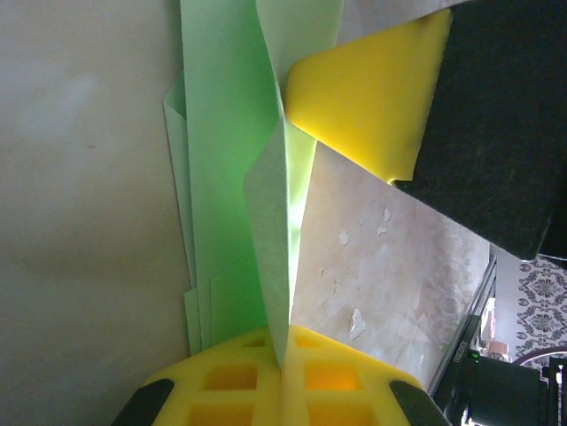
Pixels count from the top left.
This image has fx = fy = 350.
**Question:** Aligning with the light green paper at (299, 28). Lateral correction? Vertical correction? Answer in meters. A rough figure will do.
**Answer:** Needs 0.01 m to the right and 0.08 m up to point at the light green paper at (299, 28).

**Question:** Determine if the end effector, advanced 0.1 m along its pointing direction, would still be short of the light green paper at (299, 28). Write 1 for yes and 0 for no.
**Answer:** 0

